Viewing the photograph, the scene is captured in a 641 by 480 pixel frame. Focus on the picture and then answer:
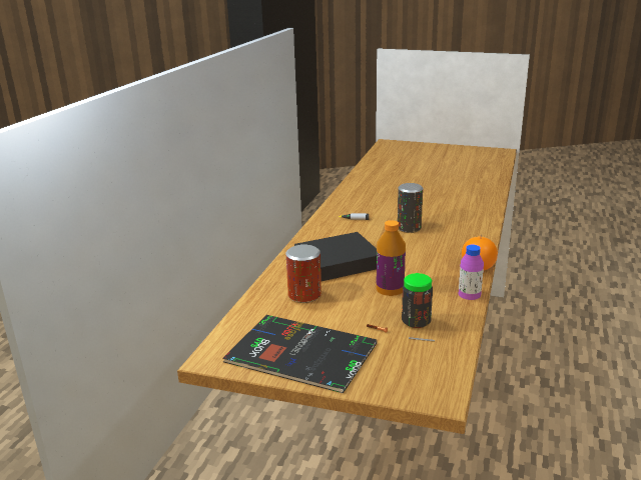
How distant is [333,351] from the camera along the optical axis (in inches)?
49.13

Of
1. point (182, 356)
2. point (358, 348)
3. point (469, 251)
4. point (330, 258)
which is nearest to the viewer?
point (358, 348)

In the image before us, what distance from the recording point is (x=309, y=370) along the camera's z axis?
1196mm

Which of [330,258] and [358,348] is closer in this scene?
[358,348]

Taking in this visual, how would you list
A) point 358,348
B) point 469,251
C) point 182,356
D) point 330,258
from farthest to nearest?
1. point 182,356
2. point 330,258
3. point 469,251
4. point 358,348

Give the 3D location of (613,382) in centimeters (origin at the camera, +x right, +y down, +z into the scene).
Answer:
(98.0, 47.8, 214.5)

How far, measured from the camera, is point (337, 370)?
119.3 cm

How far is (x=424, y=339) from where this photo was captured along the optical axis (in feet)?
4.217

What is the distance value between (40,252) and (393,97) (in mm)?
1516

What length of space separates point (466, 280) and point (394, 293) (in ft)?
0.528

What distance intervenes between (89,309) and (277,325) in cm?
47.7

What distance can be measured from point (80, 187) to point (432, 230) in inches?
34.79

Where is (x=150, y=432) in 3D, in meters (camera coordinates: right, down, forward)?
(-0.469, 0.534, 1.842)

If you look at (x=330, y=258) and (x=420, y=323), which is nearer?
(x=420, y=323)

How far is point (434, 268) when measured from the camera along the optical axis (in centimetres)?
156.2

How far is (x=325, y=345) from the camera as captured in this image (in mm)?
1267

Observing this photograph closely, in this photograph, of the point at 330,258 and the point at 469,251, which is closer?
the point at 469,251

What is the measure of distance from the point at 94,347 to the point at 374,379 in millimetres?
728

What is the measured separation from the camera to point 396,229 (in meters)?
1.403

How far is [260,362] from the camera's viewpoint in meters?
1.224

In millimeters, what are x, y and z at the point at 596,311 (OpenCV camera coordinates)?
(1097, 285, 2552)

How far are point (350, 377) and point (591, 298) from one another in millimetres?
1815

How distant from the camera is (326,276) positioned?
151.8cm
